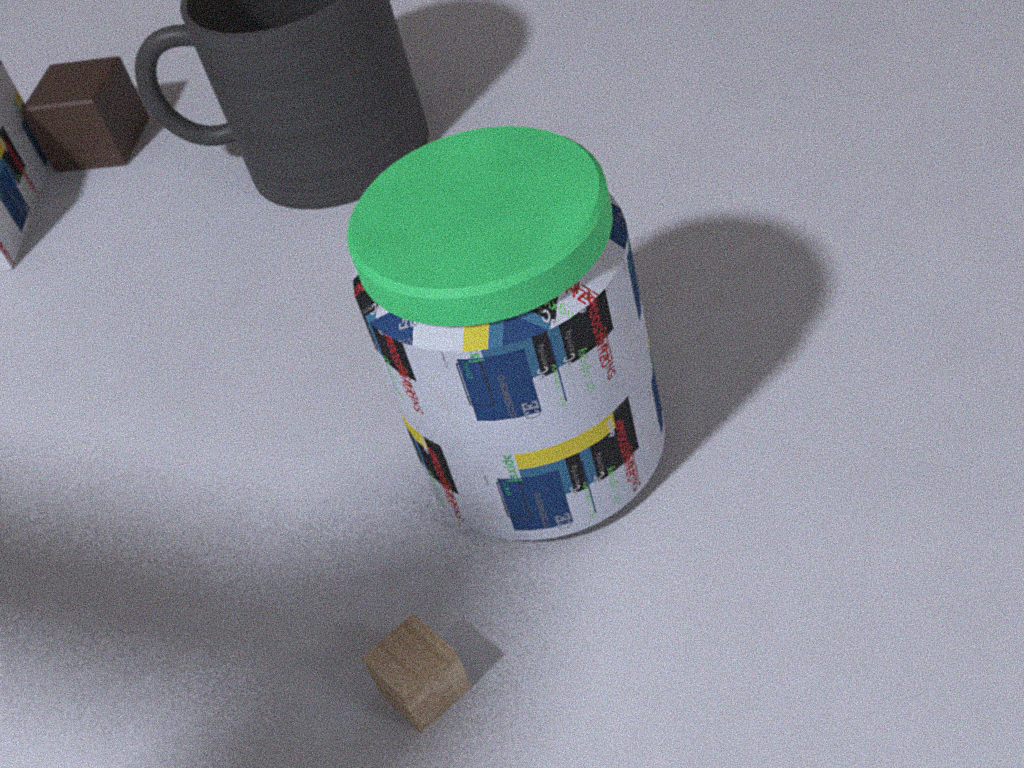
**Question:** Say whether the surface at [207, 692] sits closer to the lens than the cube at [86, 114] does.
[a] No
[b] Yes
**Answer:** [b] Yes

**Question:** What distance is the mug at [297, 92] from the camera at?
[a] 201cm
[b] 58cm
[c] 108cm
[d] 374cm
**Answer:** [b] 58cm

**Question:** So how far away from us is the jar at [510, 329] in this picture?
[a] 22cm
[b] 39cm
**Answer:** [b] 39cm

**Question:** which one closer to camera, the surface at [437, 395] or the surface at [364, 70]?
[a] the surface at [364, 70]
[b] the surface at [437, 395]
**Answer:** [b] the surface at [437, 395]

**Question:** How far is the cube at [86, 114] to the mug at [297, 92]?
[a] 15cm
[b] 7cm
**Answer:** [a] 15cm

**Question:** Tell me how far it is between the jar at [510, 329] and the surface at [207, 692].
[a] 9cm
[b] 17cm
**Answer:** [b] 17cm

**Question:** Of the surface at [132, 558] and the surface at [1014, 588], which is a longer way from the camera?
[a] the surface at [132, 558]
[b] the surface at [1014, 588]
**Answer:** [a] the surface at [132, 558]

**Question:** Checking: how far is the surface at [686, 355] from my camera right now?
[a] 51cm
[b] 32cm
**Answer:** [a] 51cm

